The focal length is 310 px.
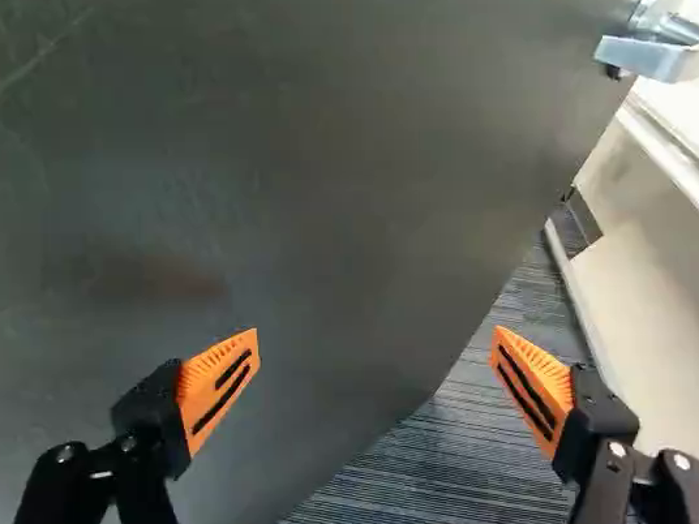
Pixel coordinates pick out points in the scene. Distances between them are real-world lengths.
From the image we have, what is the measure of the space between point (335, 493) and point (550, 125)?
974mm

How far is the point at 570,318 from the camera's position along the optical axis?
1235 millimetres

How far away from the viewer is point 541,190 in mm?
383

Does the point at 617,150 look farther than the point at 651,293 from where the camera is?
Yes

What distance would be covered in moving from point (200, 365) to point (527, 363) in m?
0.150

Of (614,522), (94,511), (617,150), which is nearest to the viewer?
(614,522)

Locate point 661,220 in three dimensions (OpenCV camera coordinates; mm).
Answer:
(1092, -145, 1007)

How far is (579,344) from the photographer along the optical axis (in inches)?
45.48

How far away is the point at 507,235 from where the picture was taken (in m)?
0.423

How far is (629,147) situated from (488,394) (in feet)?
4.327

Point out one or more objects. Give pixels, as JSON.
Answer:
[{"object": "lever handle", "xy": [661, 38]}]

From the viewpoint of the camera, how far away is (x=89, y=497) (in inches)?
4.04

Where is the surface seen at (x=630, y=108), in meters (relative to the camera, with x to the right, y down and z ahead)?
(0.970, -0.531, 1.004)

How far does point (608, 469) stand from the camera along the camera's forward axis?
0.295ft

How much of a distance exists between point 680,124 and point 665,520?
3.925 ft

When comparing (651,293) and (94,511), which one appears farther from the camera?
(651,293)

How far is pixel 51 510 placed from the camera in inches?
3.44

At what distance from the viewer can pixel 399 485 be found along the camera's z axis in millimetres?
855
